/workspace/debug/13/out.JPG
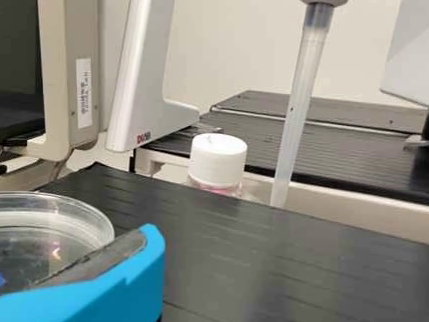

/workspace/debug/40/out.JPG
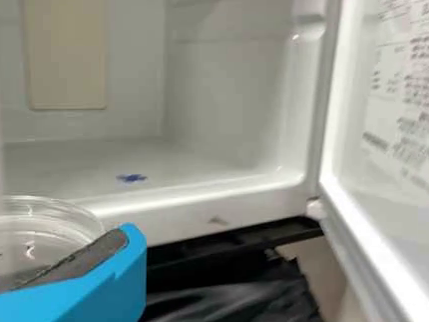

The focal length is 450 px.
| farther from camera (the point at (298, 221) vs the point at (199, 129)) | the point at (199, 129) |
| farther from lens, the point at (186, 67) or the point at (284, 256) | the point at (186, 67) |
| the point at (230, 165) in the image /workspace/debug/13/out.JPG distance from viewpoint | 11.6 inches |
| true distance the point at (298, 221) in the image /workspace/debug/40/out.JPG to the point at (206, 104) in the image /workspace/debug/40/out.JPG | 6.2 inches |
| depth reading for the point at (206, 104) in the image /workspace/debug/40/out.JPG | 18.7 inches |
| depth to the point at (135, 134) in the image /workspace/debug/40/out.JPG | 20.5 inches |
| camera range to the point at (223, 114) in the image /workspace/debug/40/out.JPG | 18.0 inches |
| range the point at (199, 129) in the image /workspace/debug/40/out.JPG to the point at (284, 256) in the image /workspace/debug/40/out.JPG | 6.4 inches |
